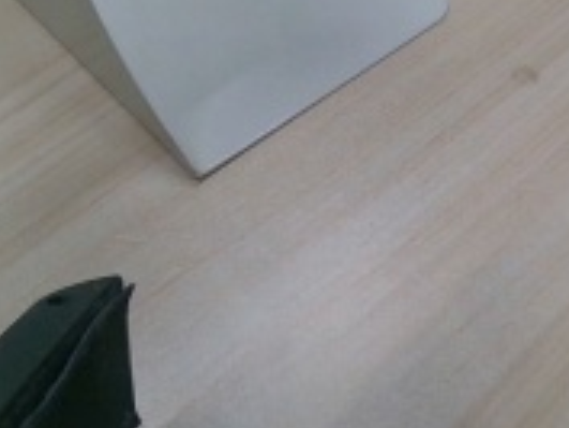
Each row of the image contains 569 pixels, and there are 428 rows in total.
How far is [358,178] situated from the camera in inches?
5.99

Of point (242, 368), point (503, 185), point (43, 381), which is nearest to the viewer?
point (43, 381)

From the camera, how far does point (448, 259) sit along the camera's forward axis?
0.142 meters

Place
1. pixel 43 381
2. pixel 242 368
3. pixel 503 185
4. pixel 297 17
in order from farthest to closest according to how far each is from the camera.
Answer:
pixel 297 17 → pixel 503 185 → pixel 242 368 → pixel 43 381

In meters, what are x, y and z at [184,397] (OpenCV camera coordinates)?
(-0.018, 0.033, 0.125)

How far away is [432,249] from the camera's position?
14.3 centimetres

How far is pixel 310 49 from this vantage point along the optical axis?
0.562 ft

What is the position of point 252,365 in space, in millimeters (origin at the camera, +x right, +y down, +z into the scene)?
(-6, 28, 129)

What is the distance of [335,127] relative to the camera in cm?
15.9

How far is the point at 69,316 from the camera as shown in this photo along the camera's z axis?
83mm

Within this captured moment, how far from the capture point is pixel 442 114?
16.3 cm

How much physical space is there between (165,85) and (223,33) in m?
0.021

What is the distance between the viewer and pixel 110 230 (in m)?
0.144

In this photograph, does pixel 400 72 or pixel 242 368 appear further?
pixel 400 72

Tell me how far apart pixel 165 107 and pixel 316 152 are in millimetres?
36

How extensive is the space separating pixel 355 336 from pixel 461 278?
0.026 metres

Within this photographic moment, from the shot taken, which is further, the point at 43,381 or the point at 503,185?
the point at 503,185

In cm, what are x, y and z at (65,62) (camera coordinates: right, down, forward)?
(-5.1, -3.5, 16.8)

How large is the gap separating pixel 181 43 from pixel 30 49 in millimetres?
35

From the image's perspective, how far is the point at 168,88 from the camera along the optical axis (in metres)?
0.163

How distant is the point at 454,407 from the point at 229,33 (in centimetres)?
10.2

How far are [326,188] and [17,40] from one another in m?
0.083

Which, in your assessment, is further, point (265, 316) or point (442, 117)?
point (442, 117)
